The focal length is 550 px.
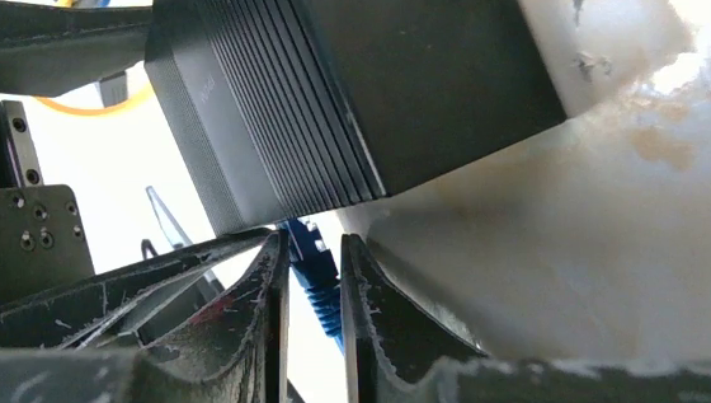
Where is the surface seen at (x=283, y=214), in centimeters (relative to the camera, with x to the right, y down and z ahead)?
(-1.5, 0.3, 11.3)

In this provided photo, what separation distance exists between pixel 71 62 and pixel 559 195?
0.162 metres

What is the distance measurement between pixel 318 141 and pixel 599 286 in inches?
1.77

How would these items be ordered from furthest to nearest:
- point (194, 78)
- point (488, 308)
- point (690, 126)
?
point (194, 78)
point (488, 308)
point (690, 126)

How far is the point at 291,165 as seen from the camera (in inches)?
3.81

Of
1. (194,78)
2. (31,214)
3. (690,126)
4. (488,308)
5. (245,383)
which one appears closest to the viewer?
(690,126)

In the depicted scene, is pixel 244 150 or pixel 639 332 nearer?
pixel 639 332

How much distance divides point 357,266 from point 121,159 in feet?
2.542

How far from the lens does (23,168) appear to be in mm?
196

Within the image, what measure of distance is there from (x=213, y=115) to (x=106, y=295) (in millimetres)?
63

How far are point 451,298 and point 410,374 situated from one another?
0.056m

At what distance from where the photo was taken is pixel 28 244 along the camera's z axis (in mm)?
182

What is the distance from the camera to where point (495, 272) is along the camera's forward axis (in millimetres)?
100

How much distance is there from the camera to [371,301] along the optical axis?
0.099 metres

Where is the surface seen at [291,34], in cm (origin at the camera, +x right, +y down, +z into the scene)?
(-0.9, -2.3, 7.4)

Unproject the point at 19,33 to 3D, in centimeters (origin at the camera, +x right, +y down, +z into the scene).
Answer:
(-9.6, -4.8, 15.0)

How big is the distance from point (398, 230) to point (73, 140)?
0.770 metres

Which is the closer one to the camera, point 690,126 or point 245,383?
point 690,126

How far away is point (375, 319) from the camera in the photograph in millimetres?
91

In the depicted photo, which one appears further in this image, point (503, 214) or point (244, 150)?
point (244, 150)

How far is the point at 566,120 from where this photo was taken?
0.234 feet

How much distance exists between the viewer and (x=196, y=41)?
4.78 inches

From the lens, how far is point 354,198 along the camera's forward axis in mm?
77
